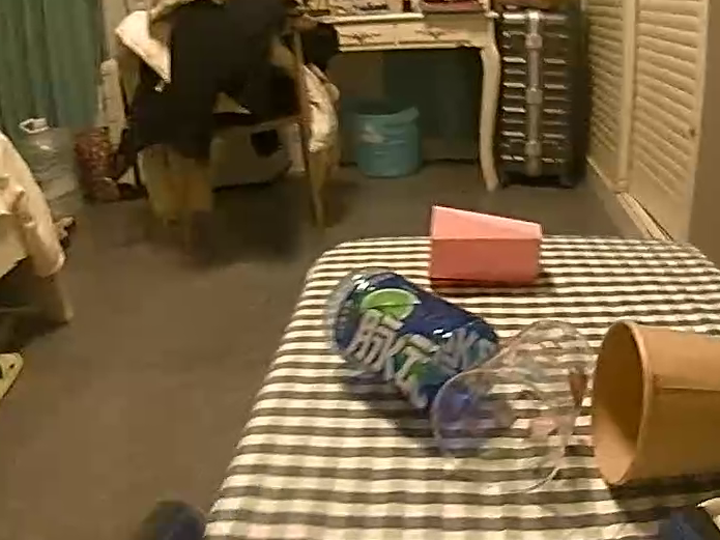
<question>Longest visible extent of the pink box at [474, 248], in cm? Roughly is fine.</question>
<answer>9 cm.</answer>
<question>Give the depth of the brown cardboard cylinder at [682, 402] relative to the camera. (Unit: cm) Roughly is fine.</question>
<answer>28 cm.</answer>
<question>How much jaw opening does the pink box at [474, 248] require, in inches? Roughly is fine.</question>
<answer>2 in.</answer>
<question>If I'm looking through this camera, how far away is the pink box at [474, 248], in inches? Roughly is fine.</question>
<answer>21 in.</answer>
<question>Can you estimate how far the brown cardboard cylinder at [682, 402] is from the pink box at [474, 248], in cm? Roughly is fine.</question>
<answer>27 cm.</answer>
